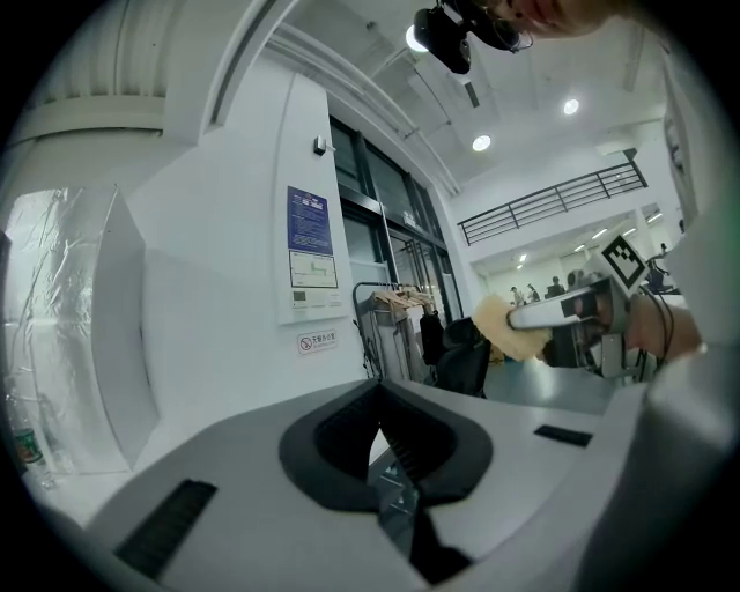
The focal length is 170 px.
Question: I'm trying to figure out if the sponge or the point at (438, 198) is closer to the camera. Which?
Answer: The sponge

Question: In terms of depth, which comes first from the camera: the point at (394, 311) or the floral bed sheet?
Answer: No floral bed sheet visible

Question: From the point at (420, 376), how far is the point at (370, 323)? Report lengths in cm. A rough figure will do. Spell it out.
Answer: Fifty-two centimetres

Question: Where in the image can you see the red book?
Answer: Red book not visible

